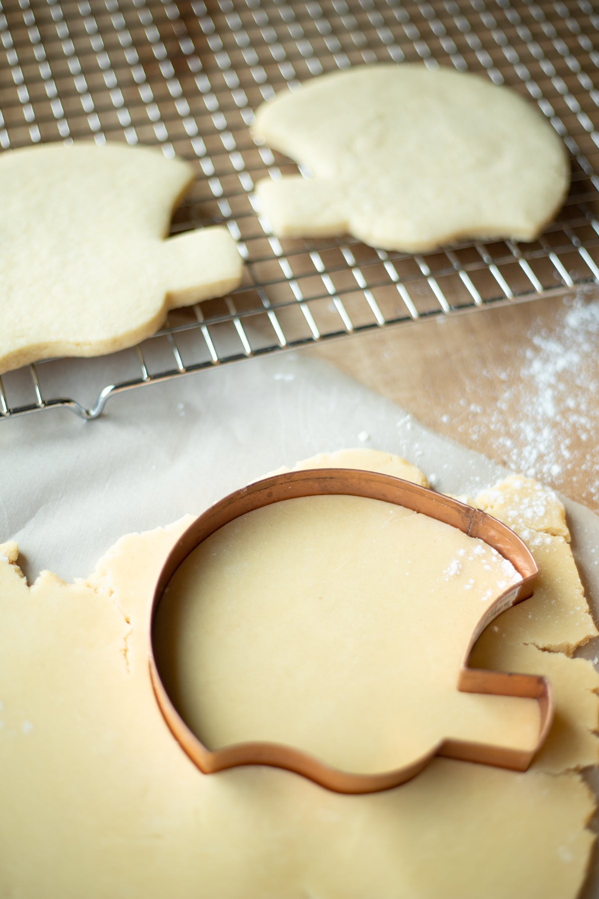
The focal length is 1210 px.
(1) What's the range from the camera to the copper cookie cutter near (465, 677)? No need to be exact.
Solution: I'd estimate 276 millimeters.
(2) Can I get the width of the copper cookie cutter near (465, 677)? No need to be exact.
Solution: Roughly 97 millimeters.
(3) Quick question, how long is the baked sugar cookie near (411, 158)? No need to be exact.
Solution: 99 millimeters end to end.
